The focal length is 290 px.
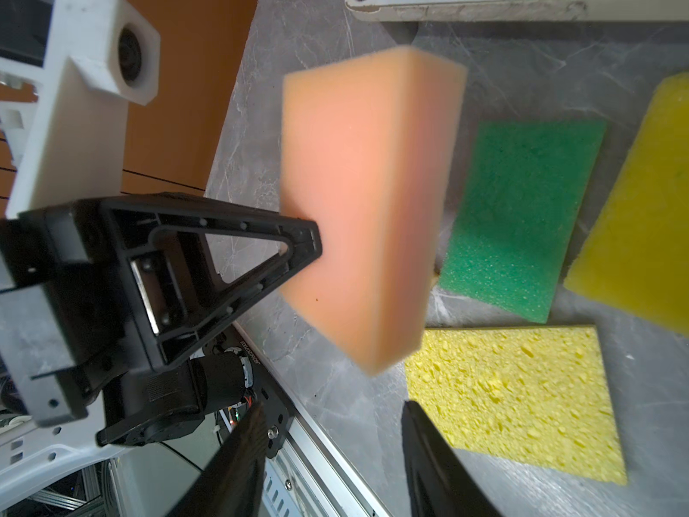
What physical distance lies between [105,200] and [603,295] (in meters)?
0.24

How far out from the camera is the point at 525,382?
0.617 feet

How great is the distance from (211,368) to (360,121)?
338 mm

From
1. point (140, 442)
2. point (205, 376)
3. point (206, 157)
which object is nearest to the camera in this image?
point (140, 442)

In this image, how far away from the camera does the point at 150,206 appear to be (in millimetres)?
102

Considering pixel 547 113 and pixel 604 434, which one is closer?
pixel 604 434

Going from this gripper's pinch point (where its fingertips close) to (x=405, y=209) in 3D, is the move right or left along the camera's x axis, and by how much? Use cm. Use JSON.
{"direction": "right", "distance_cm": 2.4}

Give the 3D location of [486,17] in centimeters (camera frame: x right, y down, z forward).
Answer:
(8.3, -13.3, 17.1)

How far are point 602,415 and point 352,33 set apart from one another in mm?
365

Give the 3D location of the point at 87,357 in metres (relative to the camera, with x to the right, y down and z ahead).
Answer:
(-0.085, 0.031, 0.093)

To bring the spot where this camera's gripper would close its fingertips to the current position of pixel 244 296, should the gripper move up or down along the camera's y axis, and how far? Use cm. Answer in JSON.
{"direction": "up", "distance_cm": 3.2}

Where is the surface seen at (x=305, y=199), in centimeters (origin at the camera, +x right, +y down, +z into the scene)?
(-1.8, -2.4, 12.6)

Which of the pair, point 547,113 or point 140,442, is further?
point 140,442

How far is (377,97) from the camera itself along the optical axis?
3.31 inches

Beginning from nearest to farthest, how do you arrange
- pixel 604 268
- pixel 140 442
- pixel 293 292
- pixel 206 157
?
pixel 293 292, pixel 604 268, pixel 140 442, pixel 206 157

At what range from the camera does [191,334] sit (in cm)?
11.6

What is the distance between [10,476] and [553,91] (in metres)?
0.50

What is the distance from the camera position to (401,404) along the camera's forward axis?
25.4 centimetres

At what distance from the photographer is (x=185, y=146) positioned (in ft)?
1.63

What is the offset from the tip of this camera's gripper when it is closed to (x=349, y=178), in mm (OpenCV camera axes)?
(6, -73, 2)

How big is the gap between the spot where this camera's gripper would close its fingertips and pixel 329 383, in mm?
221

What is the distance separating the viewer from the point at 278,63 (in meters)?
0.39

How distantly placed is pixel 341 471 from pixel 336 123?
1.002ft

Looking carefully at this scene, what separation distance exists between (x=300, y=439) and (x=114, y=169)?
30.4 centimetres

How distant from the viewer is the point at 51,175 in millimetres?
100

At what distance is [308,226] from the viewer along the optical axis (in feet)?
0.41

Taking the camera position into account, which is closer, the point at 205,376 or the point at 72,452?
the point at 72,452
